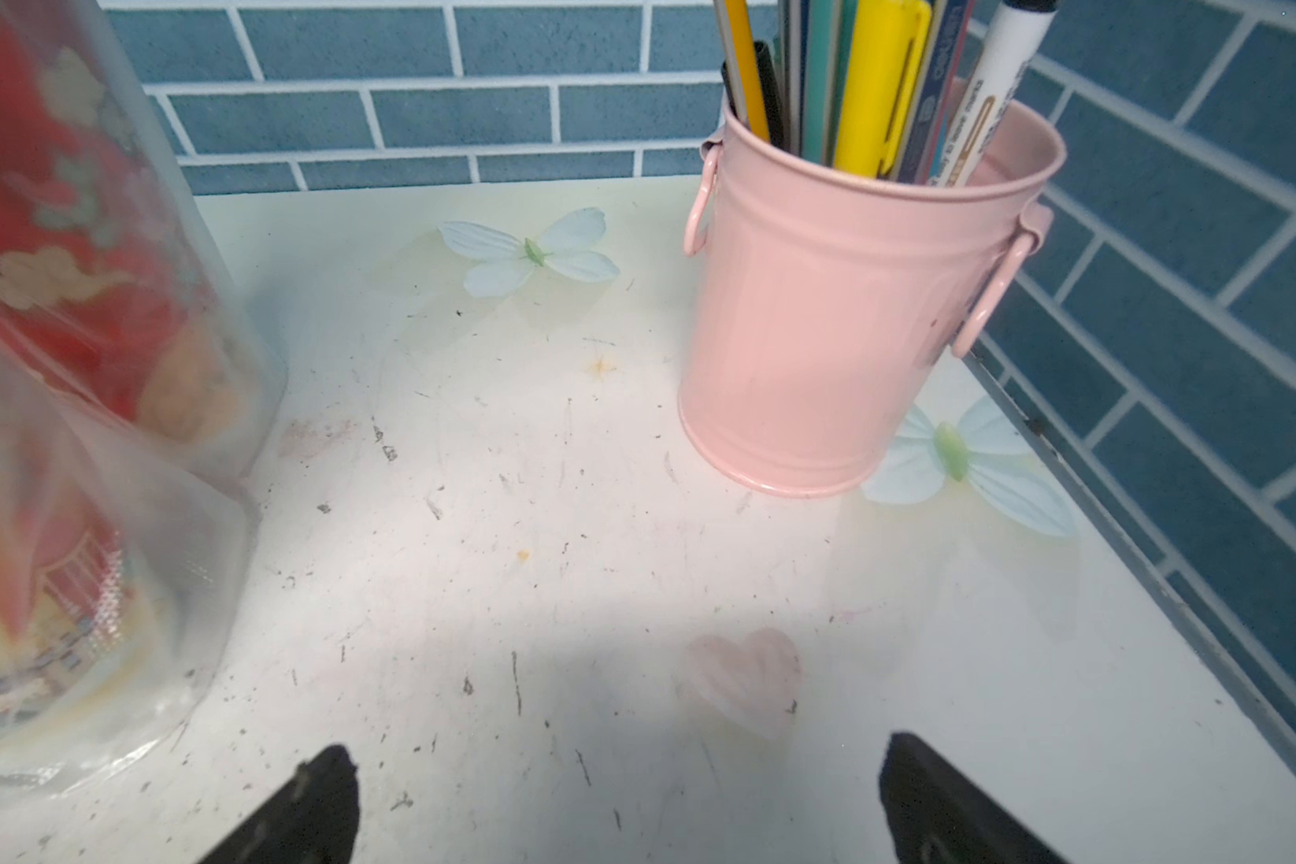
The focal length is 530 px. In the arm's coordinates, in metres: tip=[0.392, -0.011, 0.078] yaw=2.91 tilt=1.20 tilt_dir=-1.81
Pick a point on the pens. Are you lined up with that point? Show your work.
Pens: at (882, 74)
Going straight down, the gripper lands at: (604, 835)
Offset right in the image: about 0.062 m
Offset up in the image: about 0.120 m
Image right, in the arm's axes = (cos(yaw), sin(yaw)) = (cos(2.91), sin(2.91)) = (-0.973, 0.230)
Image up, in the arm's axes = (-sin(yaw), cos(yaw)) = (-0.230, -0.973)
Move = offset right * image right + offset up * image up = 0.062 * (-0.973, 0.230) + 0.120 * (-0.230, -0.973) = (-0.088, -0.102) m
Goal = tip + move = (0.392, -0.011) + (-0.088, -0.102) = (0.304, -0.113) m
Length of the move = sqrt((-0.088)^2 + (-0.102)^2) = 0.135 m
Lined up (within 0.02 m)? 0.135 >= 0.02, so no
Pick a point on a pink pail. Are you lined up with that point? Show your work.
Pink pail: at (849, 320)
Going straight down, the gripper lands at: (604, 835)
Offset right in the image: about 0.072 m
Offset up in the image: about 0.109 m
Image right, in the arm's axes = (cos(yaw), sin(yaw)) = (cos(2.91), sin(2.91)) = (-0.973, 0.230)
Image up, in the arm's axes = (-sin(yaw), cos(yaw)) = (-0.230, -0.973)
Move = offset right * image right + offset up * image up = 0.072 * (-0.973, 0.230) + 0.109 * (-0.230, -0.973) = (-0.095, -0.089) m
Goal = tip + move = (0.392, -0.011) + (-0.095, -0.089) = (0.297, -0.100) m
Length of the move = sqrt((-0.095)^2 + (-0.089)^2) = 0.130 m
Lined up (within 0.02 m)? 0.130 >= 0.02, so no
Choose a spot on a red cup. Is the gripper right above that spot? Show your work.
Red cup: at (6, 212)
Going straight down, the gripper lands at: (604, 835)
Offset right in the image: about -0.156 m
Offset up in the image: about 0.108 m
Image right, in the arm's axes = (cos(yaw), sin(yaw)) = (cos(2.91), sin(2.91)) = (-0.973, 0.230)
Image up, in the arm's axes = (-sin(yaw), cos(yaw)) = (-0.230, -0.973)
Move = offset right * image right + offset up * image up = -0.156 * (-0.973, 0.230) + 0.108 * (-0.230, -0.973) = (0.127, -0.141) m
Goal = tip + move = (0.392, -0.011) + (0.127, -0.141) = (0.519, -0.152) m
Length of the move = sqrt(0.127^2 + (-0.141)^2) = 0.190 m
Lined up (within 0.02 m)? 0.190 >= 0.02, so no
